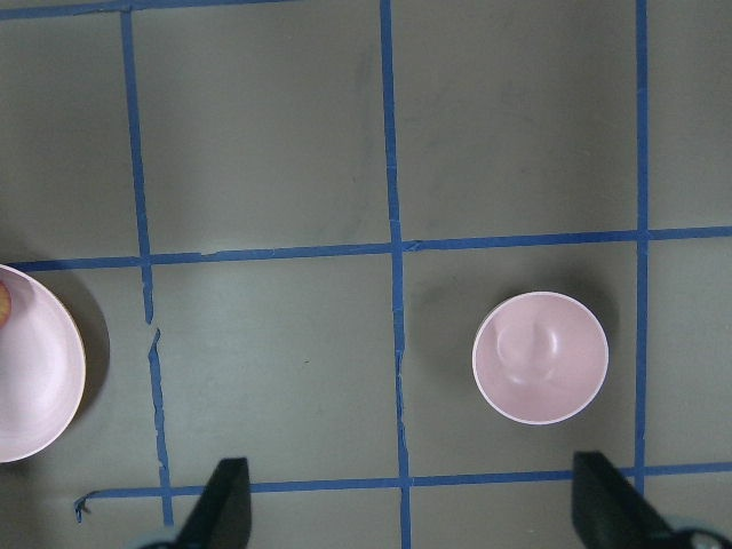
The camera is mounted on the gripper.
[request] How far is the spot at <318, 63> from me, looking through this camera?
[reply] 19.4 inches
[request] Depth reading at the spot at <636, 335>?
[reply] 20.8 inches
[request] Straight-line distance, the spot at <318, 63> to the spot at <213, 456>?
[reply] 15.9 inches
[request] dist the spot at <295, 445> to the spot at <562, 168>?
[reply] 14.9 inches
